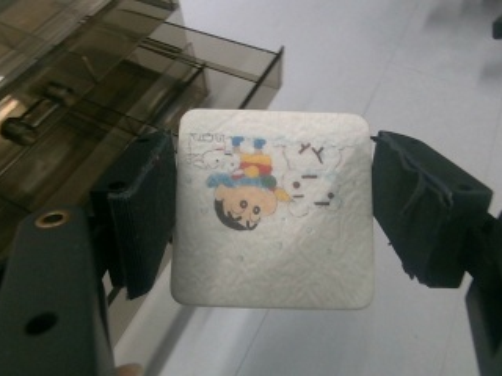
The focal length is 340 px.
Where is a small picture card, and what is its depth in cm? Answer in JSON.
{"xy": [272, 245], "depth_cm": 8.6}
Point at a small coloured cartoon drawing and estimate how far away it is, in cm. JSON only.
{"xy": [250, 195], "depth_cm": 8.8}
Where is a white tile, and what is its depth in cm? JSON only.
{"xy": [447, 47], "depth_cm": 29.8}
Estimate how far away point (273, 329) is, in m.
0.185
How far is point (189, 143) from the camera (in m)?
0.090
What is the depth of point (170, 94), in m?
0.227
